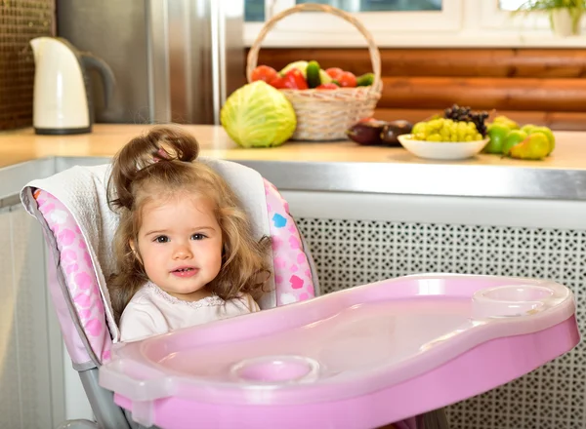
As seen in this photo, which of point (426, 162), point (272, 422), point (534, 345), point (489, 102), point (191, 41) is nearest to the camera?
point (272, 422)

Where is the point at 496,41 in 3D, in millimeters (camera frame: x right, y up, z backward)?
(934, 795, -3961)

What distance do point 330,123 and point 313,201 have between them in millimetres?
384

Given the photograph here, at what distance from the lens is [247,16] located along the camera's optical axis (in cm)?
416

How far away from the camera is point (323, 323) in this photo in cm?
118

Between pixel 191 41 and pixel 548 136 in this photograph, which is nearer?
pixel 548 136

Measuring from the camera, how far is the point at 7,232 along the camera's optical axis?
173 centimetres

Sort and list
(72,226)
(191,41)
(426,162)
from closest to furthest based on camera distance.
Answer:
(72,226), (426,162), (191,41)

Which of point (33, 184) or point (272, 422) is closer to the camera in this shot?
point (272, 422)

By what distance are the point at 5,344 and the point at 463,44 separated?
9.32 feet

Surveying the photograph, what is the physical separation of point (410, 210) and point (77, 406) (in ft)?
2.79

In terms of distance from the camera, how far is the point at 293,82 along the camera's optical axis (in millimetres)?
2188

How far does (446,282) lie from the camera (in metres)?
1.29

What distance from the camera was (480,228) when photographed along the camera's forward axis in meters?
1.83

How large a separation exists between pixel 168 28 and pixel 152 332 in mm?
1515

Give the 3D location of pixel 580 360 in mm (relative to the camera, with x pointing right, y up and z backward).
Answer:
(618, -314, -1855)

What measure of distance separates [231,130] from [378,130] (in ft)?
1.20

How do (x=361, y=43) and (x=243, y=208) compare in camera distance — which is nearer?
(x=243, y=208)

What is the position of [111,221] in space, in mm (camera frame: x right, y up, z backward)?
(-311, -13, -1482)

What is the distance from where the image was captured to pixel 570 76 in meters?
3.96

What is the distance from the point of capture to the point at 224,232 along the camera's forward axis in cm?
148

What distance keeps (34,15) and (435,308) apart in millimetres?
1631

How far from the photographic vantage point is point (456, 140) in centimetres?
190
